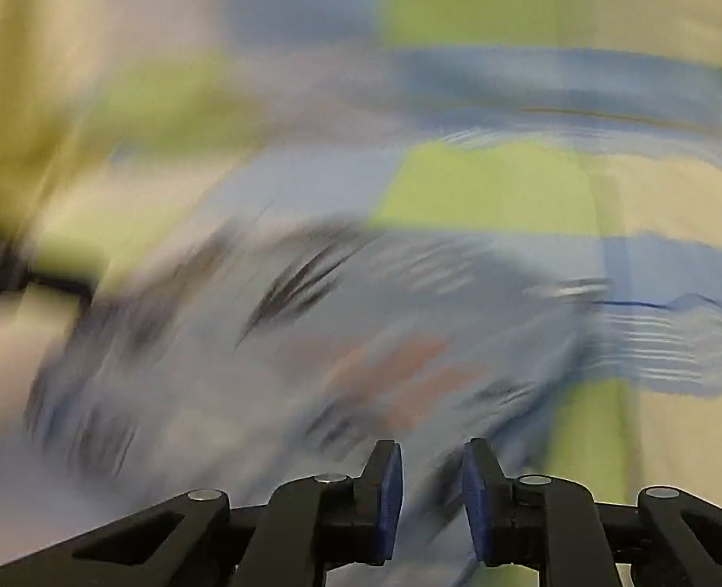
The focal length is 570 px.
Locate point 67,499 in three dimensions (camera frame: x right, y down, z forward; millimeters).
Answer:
(-149, 100, 250)

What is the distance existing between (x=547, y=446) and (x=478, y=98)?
38.4 cm

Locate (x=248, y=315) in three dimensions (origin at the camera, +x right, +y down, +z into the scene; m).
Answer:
(-0.063, 0.012, 0.324)

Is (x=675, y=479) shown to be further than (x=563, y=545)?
Yes

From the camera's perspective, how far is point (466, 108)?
0.530m

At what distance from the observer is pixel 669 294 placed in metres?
0.303

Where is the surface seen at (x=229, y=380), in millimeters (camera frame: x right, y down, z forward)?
(-67, 43, 287)

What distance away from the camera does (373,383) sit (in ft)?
0.869

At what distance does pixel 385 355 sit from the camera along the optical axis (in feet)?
0.909

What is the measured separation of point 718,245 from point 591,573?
352 mm

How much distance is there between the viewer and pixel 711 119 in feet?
1.535

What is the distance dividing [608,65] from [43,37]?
2.181 ft

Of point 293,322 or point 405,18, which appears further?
point 405,18

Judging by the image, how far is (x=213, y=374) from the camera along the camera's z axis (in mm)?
292

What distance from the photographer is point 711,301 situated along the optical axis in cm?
29.0

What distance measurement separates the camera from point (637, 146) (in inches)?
18.59

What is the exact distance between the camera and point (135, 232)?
0.471 m

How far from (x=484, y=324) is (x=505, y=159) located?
0.244 meters

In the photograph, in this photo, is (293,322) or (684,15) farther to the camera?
(684,15)

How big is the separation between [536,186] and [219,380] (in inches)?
11.22

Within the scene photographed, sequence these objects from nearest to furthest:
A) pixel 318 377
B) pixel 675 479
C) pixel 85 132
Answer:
pixel 675 479 → pixel 318 377 → pixel 85 132

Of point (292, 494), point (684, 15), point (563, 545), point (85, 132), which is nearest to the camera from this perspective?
point (563, 545)

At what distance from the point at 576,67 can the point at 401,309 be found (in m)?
0.342
